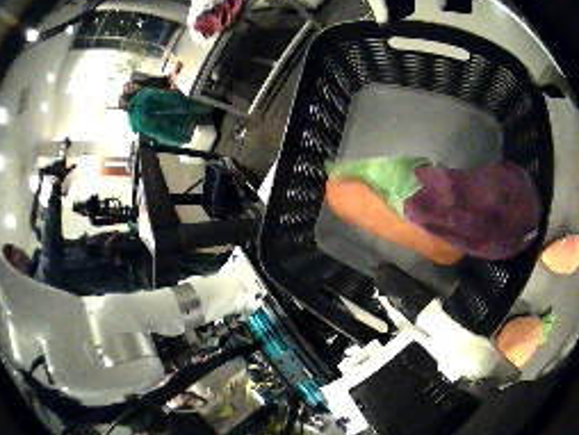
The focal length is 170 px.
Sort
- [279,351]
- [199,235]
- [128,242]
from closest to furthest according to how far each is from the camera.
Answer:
[279,351], [199,235], [128,242]

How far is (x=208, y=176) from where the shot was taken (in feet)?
4.12

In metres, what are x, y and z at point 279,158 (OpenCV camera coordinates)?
(-0.012, -0.073, 0.205)

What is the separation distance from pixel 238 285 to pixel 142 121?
5.619 ft

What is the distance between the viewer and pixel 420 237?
164mm

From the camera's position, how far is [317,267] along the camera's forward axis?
27.0 centimetres

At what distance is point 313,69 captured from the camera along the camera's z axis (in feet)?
0.60

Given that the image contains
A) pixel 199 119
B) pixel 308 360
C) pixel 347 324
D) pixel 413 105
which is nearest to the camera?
pixel 347 324

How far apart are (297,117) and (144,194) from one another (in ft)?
2.03

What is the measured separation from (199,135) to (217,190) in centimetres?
89.2

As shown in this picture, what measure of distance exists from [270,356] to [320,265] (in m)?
0.30

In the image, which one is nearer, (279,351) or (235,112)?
(279,351)

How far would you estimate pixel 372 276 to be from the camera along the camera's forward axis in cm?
26.9

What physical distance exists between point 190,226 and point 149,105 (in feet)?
4.86

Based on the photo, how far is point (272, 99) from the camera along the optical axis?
4.008 feet

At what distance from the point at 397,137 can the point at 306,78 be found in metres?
0.17

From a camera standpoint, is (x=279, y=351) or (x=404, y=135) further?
(x=279, y=351)

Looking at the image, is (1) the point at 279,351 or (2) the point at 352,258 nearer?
(2) the point at 352,258

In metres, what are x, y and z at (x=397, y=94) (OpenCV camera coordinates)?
(0.182, -0.206, 0.217)

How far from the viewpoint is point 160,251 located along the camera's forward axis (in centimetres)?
43.2

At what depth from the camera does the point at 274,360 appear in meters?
0.35

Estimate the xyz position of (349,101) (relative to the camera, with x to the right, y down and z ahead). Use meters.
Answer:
(0.111, -0.212, 0.267)

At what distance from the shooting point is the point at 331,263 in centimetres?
29.2
